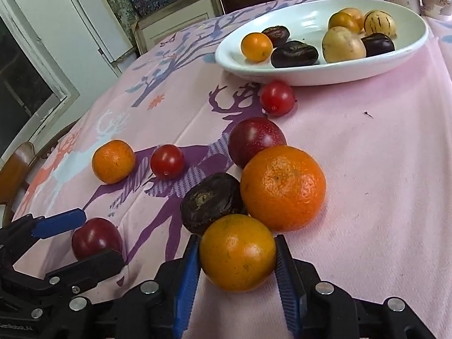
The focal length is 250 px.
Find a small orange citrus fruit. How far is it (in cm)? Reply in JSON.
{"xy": [238, 253], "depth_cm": 10.1}
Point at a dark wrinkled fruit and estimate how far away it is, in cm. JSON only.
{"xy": [211, 203], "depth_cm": 14.1}
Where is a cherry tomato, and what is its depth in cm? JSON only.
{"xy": [277, 98], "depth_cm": 18.4}
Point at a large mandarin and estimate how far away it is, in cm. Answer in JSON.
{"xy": [282, 187], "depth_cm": 11.3}
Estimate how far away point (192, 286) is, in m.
0.09
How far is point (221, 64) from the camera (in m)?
0.23
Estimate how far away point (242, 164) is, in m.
0.16
